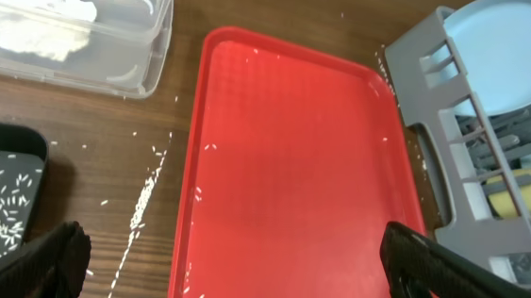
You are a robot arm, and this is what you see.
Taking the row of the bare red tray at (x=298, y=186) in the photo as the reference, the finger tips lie below it.
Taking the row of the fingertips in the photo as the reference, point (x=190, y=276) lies below it.
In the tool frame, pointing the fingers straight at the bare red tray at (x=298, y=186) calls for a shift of 7.5 cm to the right and 14.7 cm down.
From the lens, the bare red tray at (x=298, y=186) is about 36.1 cm away.
